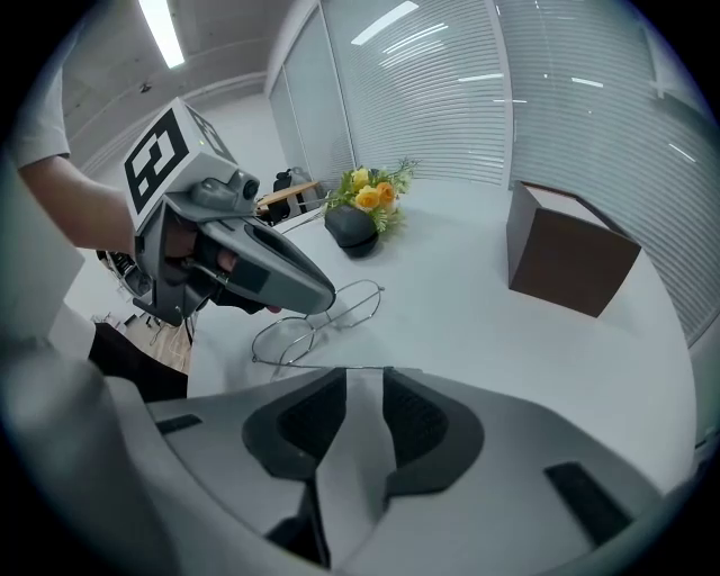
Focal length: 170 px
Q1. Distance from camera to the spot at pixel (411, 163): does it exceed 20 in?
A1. No.

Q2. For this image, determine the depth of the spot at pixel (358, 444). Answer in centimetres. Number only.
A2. 9.1

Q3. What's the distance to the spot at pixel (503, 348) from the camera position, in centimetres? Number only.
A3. 11.9

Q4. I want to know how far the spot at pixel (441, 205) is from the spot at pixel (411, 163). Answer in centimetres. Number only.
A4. 16.9

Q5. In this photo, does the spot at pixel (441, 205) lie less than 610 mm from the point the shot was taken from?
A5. Yes.

